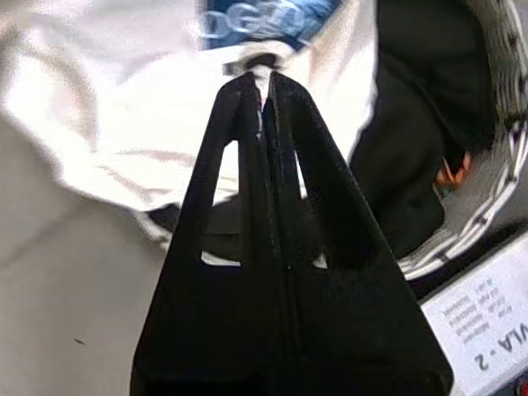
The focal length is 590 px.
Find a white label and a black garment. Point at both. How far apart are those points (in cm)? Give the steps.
White label: pixel (490, 330), depth ~ 54.8 cm
Black garment: pixel (434, 112), depth ~ 52.8 cm
Difference in the image plane ~ 21.3 cm
Depth difference = 54.8 - 52.8 = 2.0 cm
Total distance = sqrt(difference in the image plane**2 + depth difference**2) = sqrt(21.3**2 + 2.0**2) = 21.4 cm
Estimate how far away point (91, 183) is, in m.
0.478
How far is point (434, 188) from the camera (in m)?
0.539
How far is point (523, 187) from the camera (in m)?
0.792
